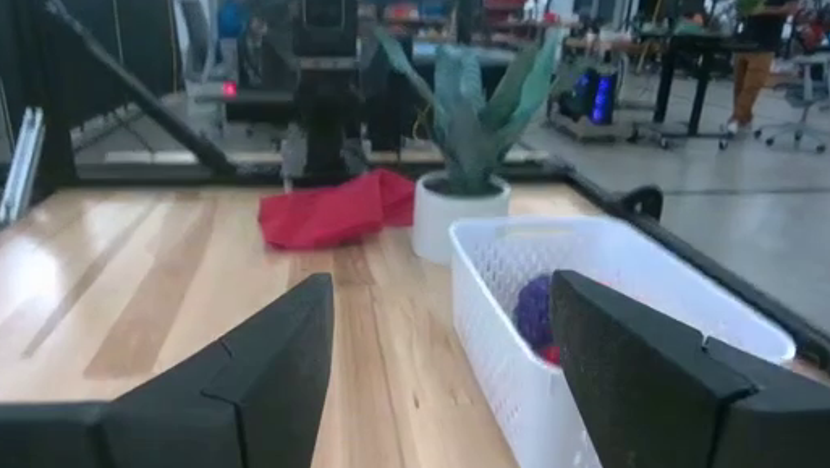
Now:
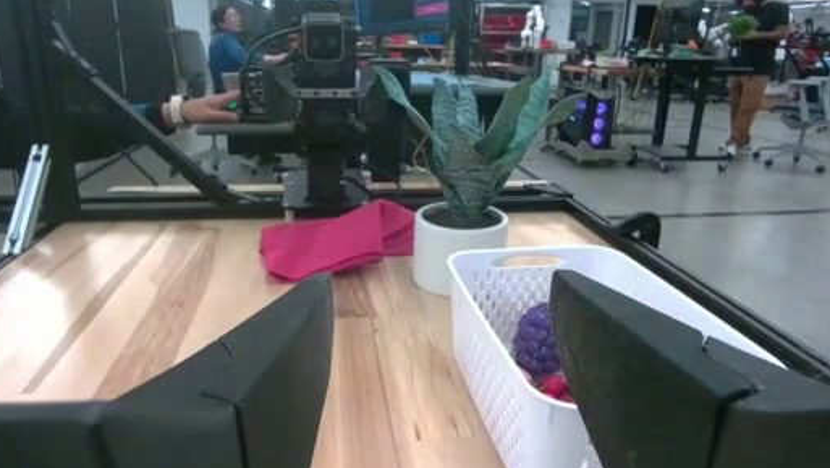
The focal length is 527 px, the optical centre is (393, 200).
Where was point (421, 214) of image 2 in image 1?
[422, 184]
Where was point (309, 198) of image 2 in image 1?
[308, 167]
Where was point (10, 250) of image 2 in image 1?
[6, 216]
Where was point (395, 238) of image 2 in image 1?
[395, 209]
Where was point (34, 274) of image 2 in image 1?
[30, 241]
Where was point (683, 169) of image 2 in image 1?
[684, 146]
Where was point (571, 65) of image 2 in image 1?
[574, 39]
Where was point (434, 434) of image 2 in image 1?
[432, 403]
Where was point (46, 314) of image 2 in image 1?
[43, 280]
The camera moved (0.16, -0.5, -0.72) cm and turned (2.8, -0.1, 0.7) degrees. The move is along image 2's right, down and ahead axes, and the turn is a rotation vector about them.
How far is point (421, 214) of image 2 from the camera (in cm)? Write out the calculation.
In image 1: (422, 184)
Lens distortion: small
With the camera's turn undone = (422, 184) rotated by (-2.8, 0.1, -0.7) degrees = (423, 209)
Disparity in y = 209 - 214 = -5 px, too small to triangulate
Depth: about 56.4 cm
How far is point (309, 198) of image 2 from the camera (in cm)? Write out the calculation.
In image 1: (308, 167)
Lens distortion: small
With the camera's turn undone = (308, 167) rotated by (-2.8, 0.1, -0.7) degrees = (309, 194)
Disparity in y = 194 - 198 = -4 px, too small to triangulate
Depth: about 76.4 cm
